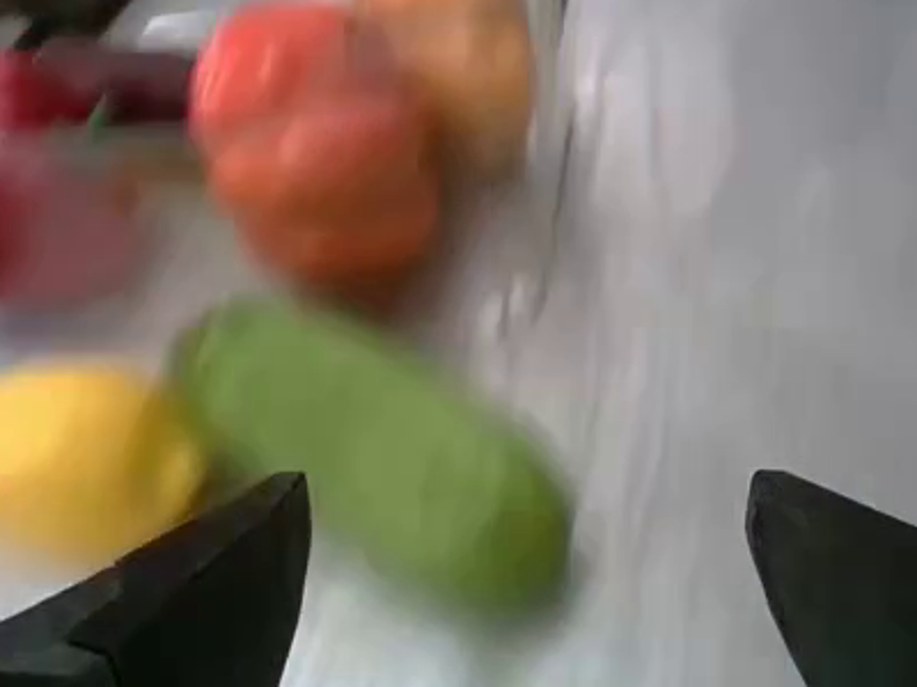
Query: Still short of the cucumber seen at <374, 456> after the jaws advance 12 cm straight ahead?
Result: nope
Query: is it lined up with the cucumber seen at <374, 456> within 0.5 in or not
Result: nope
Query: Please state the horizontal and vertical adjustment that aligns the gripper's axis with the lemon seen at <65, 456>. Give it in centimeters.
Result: The gripper should go 10.3 cm to the left and 2.0 cm down.
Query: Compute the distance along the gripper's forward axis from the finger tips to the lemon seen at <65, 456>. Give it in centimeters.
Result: Something like 5.9 cm.
